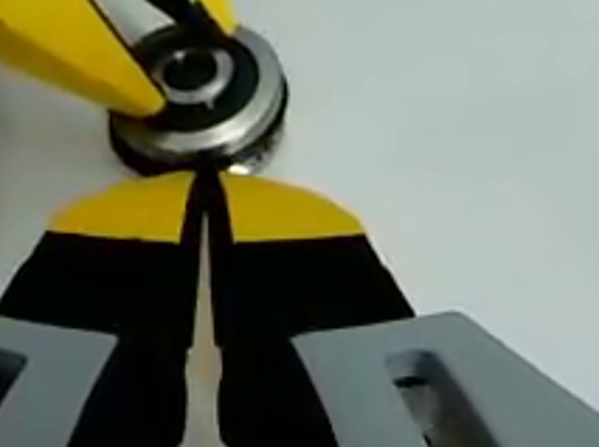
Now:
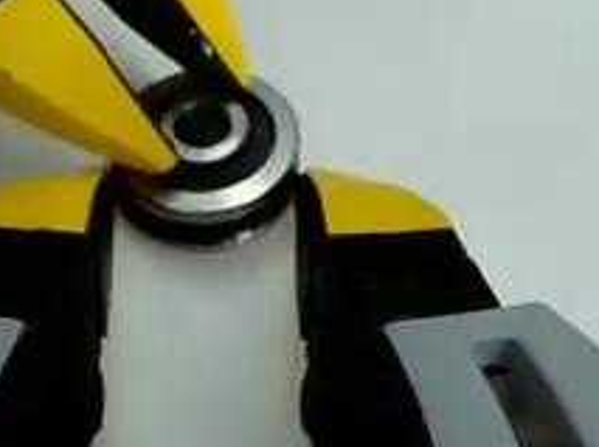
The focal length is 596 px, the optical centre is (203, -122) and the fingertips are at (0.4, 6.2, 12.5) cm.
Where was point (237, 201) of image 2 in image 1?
[224, 139]
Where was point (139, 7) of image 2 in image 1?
out of view
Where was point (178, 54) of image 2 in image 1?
[166, 6]
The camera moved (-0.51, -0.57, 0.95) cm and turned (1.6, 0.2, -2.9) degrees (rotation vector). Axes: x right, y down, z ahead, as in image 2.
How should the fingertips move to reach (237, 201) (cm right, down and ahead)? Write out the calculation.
In image 1: (224, 139)
Lens distortion: too large to triangulate
Depth ≈ 10.8 cm
Right of the camera ≈ 0.7 cm
Down from the camera ≈ 6.6 cm
From the fingertips = (right, down, depth) - fingertips = (0.7, 6.6, 10.8) - (0.4, 6.2, 12.5) = (0.3, 0.4, -1.7) cm
Between the fingers? yes
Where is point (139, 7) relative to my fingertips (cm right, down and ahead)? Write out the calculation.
In image 1: out of view, so can't triangulate
Depth ≈ 13.2 cm
Right of the camera = (x - centre x) × depth / focal length = (139 - 203) × 13.2 / 596 = -1.4 cm
Down from the camera = (y - centre y) × depth / focal length = (7 - (-122)) × 13.2 / 596 = 2.9 cm
From the fingertips = (right, down, depth) - fingertips = (-1.4, 2.9, 13.2) - (0.4, 6.2, 12.5) = (-1.8, -3.3, 0.7) cm
Between the fingers? no
